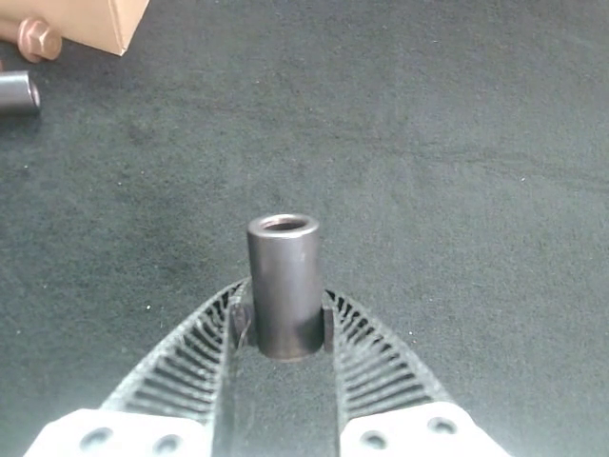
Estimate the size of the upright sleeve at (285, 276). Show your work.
Real size: about 3.9 cm
Opposite edges: (281, 214), (291, 359)
Size in the image = sqrt((291 - 281)^2 + (359 - 214)^2) = 145 px
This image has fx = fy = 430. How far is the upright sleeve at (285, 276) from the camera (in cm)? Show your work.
Distance from the camera = focal length * real size / size in the image = 430 * 3.9 / 145 = 11.6 cm
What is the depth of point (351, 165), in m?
0.234
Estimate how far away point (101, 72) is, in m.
0.218
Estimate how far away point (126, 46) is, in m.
0.224
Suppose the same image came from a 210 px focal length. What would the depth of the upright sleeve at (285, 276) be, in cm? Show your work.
Distance from the camera = focal length * real size / size in the image = 210 * 3.9 / 145 = 5.6 cm
